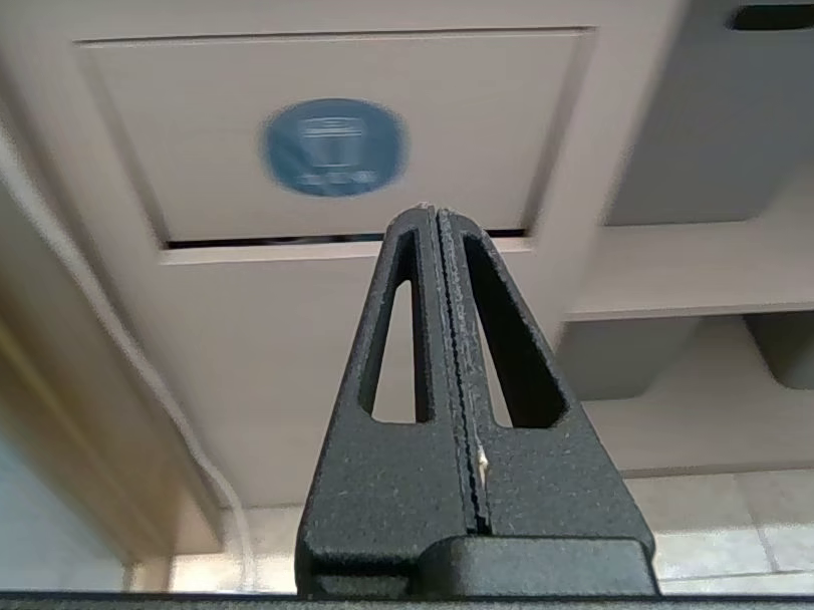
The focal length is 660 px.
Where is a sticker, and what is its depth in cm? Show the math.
Position in the image: (334, 136)
Endpoints: (264, 147), (403, 147)
Size in the image = 403 - 264 = 139 px
True size ~ 9.8 cm
Distance = focal length * true size / size in the image = 660 * 9.8 / 139 = 46.5 cm
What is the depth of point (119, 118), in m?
0.428
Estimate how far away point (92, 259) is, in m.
0.522
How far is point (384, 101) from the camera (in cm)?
43.2
